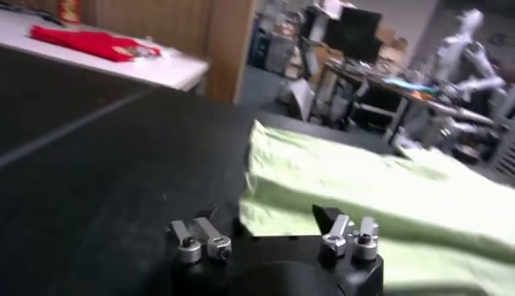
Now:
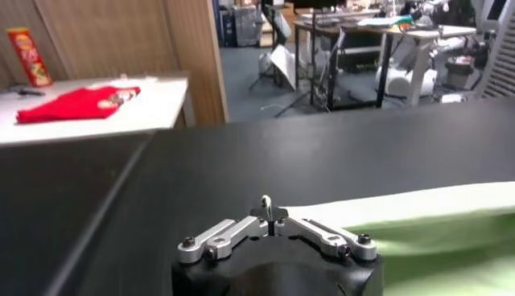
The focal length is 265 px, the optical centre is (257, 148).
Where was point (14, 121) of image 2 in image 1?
[24, 33]
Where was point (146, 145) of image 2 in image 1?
[145, 95]
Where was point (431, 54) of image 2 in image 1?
[443, 131]
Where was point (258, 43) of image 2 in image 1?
[284, 72]
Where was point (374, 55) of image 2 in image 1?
[387, 119]
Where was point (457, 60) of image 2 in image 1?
[464, 149]
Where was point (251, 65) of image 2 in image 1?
[270, 89]
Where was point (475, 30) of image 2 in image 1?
[490, 121]
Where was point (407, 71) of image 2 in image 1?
[415, 142]
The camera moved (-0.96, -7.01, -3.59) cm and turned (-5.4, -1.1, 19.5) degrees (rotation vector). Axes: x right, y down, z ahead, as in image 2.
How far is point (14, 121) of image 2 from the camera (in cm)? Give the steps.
Match in image 1: (24, 33)
Lens distortion: small
Corrected for the turn = (24, 33) rotated by (5.4, 1.1, -19.5) degrees = (-4, 92)
Shift in y = 92 - 121 = -29 px
Pixels from centre = 92 - 148 = -56 px
Depth = (focal length × move down - pixels from centre × move ahead) / shift = (265 × (-7.01) - (-56) × (-3.59)) / (-29) = (-1857.65 - 201.04) / (-29) = -2058.69 / (-29) = 71.0 cm
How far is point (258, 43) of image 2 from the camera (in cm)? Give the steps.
Match in image 1: (284, 72)
Lens distortion: small
Corrected for the turn = (284, 72) rotated by (5.4, 1.1, -19.5) degrees = (258, 39)
Shift in y = 39 - 43 = -4 px, too small to triangulate
Depth by eye ≈ 589.8 cm
